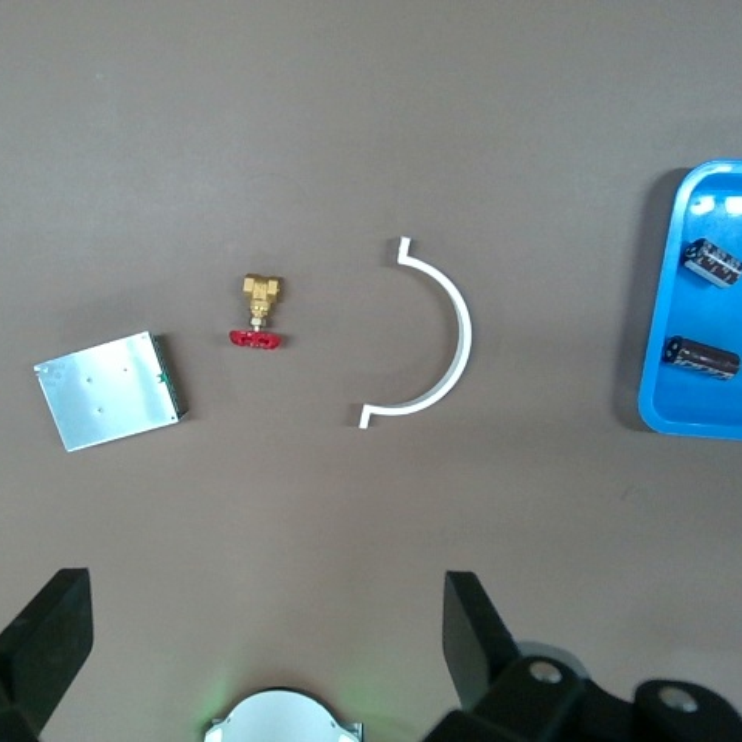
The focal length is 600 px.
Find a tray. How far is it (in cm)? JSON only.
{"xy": [738, 204], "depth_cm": 57.4}
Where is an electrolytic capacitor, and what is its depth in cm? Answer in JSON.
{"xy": [690, 354], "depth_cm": 58.0}
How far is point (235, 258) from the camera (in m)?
0.62
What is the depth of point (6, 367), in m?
0.66
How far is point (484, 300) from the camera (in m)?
0.61
